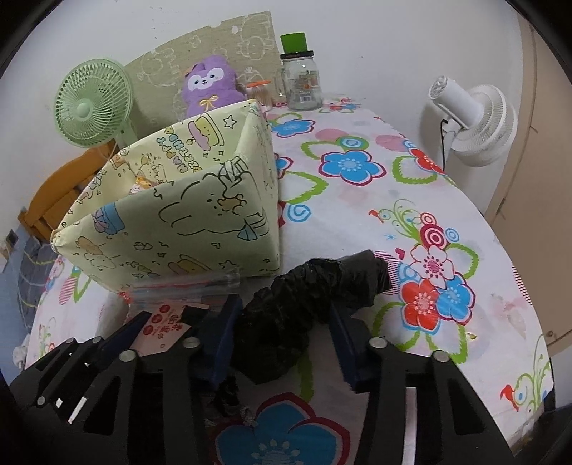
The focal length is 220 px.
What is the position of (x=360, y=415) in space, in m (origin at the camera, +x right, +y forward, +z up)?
(0.044, 0.094, -0.099)

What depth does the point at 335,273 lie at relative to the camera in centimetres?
10.9

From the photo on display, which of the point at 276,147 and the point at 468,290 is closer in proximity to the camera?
the point at 468,290

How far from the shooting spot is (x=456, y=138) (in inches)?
16.85

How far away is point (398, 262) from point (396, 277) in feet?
0.045

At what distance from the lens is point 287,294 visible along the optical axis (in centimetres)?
10.6

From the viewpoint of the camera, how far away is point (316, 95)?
0.388 m

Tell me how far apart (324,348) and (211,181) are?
11.5 cm

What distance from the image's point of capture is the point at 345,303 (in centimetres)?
10.9

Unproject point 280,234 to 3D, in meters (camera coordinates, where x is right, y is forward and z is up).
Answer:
(-0.003, 0.192, 0.009)

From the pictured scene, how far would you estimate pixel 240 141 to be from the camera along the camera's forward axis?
0.109m

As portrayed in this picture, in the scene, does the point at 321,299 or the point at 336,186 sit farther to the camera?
the point at 336,186

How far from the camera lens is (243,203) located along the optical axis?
0.108 metres

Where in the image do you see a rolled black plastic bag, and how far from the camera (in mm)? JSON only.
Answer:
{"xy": [315, 297], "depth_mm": 107}

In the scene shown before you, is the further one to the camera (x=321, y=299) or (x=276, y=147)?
(x=276, y=147)

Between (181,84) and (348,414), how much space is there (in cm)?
69.7

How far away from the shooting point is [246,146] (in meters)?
0.106

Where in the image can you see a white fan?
[472,118]

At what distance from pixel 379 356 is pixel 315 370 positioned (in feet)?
0.215
